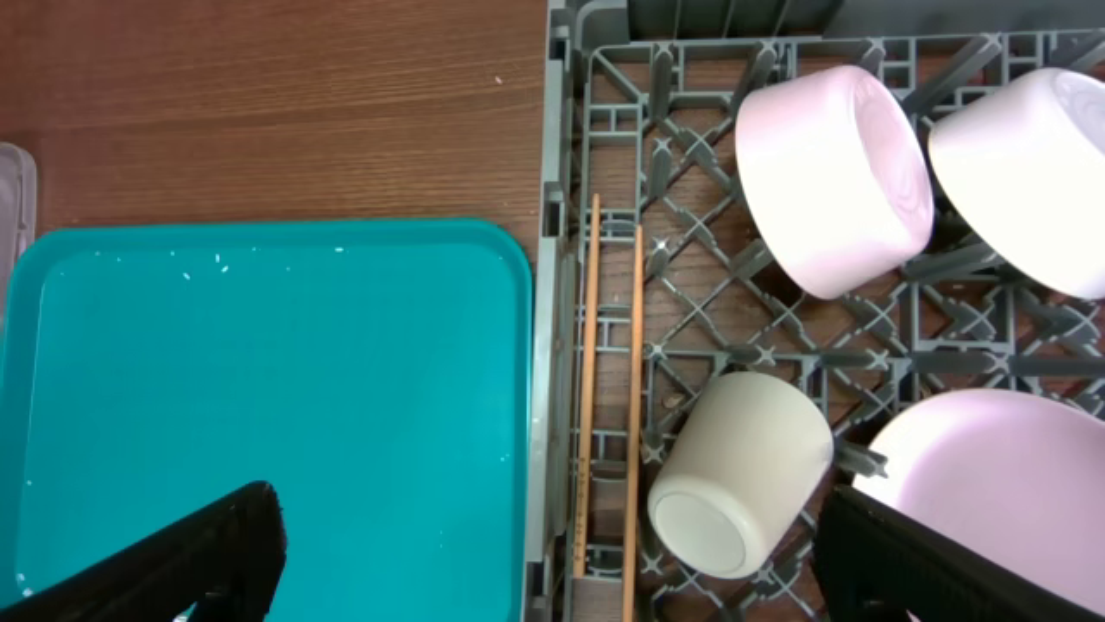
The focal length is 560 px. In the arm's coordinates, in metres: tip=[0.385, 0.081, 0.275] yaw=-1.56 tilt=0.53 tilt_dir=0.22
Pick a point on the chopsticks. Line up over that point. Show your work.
Chopsticks: pixel (636, 372)
Going straight down, the gripper lands at: (600, 400)
Offset right in the picture ≈ 0.023 m
Offset up in the picture ≈ 0.019 m
Picture right, in the arm's axes = (cos(yaw), sin(yaw)) = (cos(-1.56), sin(-1.56)) = (0.011, -1.000)
Picture up, in the arm's axes = (-sin(yaw), cos(yaw)) = (1.000, 0.011)
Move = offset right × picture right + offset up × picture up = 0.023 × (0.011, -1.000) + 0.019 × (1.000, 0.011) = (0.019, -0.023) m
Goal = tip + move = (0.385, 0.081) + (0.019, -0.023) = (0.404, 0.058) m
Distance to move = √(0.019² + (-0.023)²) = 0.030 m
Already lined up (within 0.02 m)? 0.030 ≥ 0.02, so no
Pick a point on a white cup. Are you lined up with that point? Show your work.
White cup: pixel (739, 476)
Going straight down, the gripper lands at: (600, 400)
Offset right in the picture ≈ 0.066 m
Offset up in the picture ≈ -0.025 m
Picture right, in the arm's axes = (cos(yaw), sin(yaw)) = (cos(-1.56), sin(-1.56)) = (0.011, -1.000)
Picture up, in the arm's axes = (-sin(yaw), cos(yaw)) = (1.000, 0.011)
Move = offset right × picture right + offset up × picture up = 0.066 × (0.011, -1.000) + (-0.025) × (1.000, 0.011) = (-0.024, -0.066) m
Goal = tip + move = (0.385, 0.081) + (-0.024, -0.066) = (0.361, 0.015) m
Distance to move = √((-0.024)² + (-0.066)²) = 0.070 m
Lined up (within 0.02 m)? 0.070 ≥ 0.02, so no
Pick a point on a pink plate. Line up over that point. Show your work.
Pink plate: pixel (1010, 476)
Going straight down, the gripper lands at: (600, 400)
Offset right in the picture ≈ 0.189 m
Offset up in the picture ≈ -0.025 m
Picture right, in the arm's axes = (cos(yaw), sin(yaw)) = (cos(-1.56), sin(-1.56)) = (0.011, -1.000)
Picture up, in the arm's axes = (-sin(yaw), cos(yaw)) = (1.000, 0.011)
Move = offset right × picture right + offset up × picture up = 0.189 × (0.011, -1.000) + (-0.025) × (1.000, 0.011) = (-0.023, -0.189) m
Goal = tip + move = (0.385, 0.081) + (-0.023, -0.189) = (0.362, -0.108) m
Distance to move = √((-0.023)² + (-0.189)²) = 0.190 m
Already lined up (within 0.02 m)? 0.190 ≥ 0.02, so no
